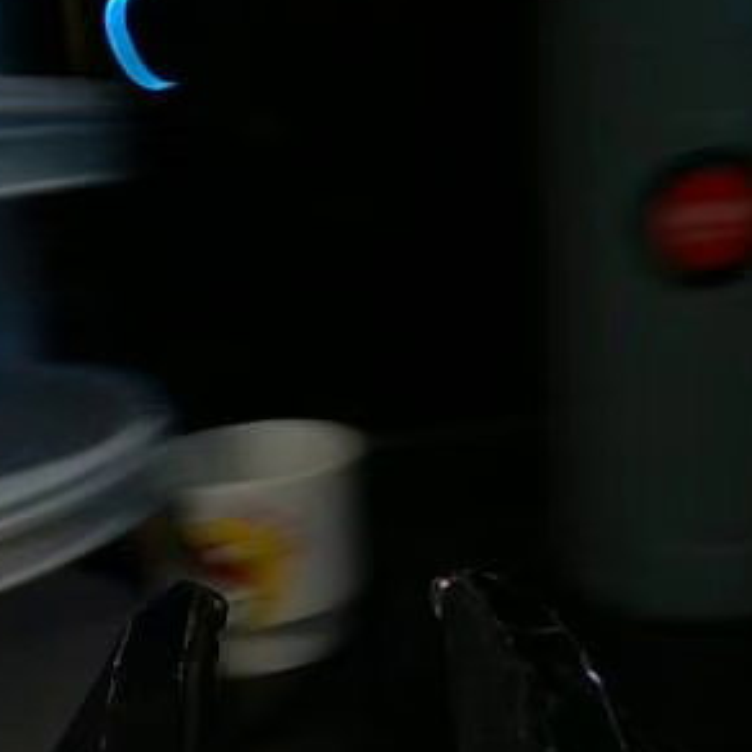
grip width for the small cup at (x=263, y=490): 2.7 inches
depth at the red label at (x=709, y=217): 14.2 inches
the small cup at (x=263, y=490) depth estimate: 15.2 inches
